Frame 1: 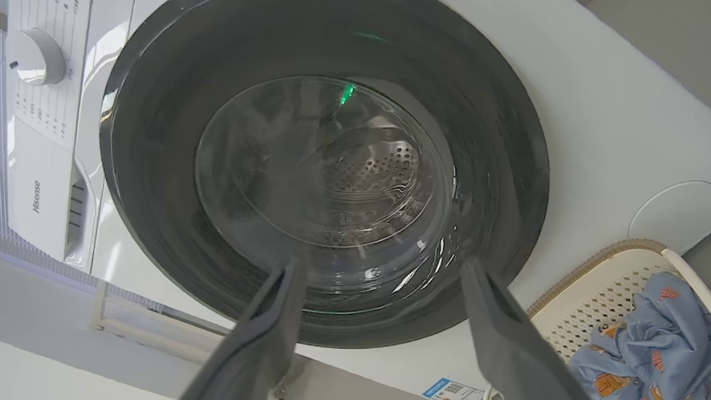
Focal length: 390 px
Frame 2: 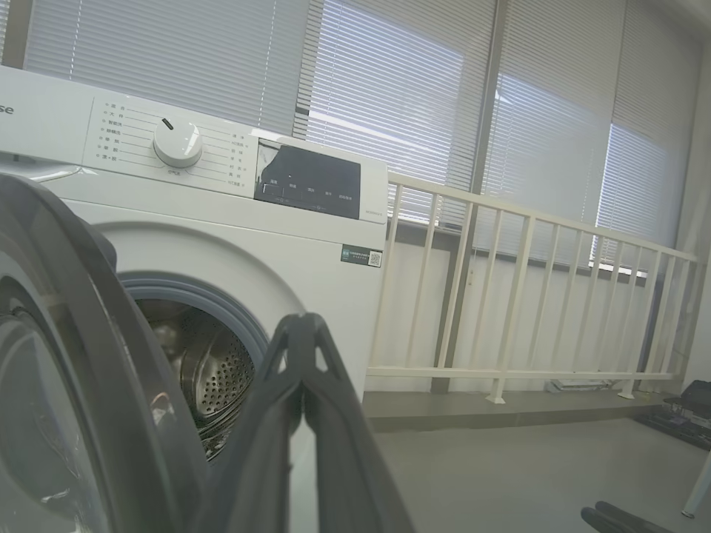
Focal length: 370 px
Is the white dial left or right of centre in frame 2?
left
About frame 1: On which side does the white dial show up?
left
